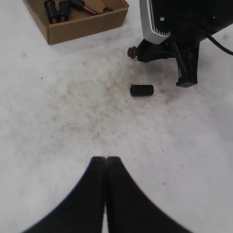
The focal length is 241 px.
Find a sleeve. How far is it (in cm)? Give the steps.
Position in the image: (141, 90)
Edges: (129, 90), (153, 90)
Size in the image = 153 - 129 = 24 px
True size ≈ 3.7 cm
Depth = focal length · true size / size in the image = 241 · 3.7 / 24 = 37.2 cm
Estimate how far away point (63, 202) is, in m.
0.077
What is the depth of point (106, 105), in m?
0.368
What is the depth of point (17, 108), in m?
0.339
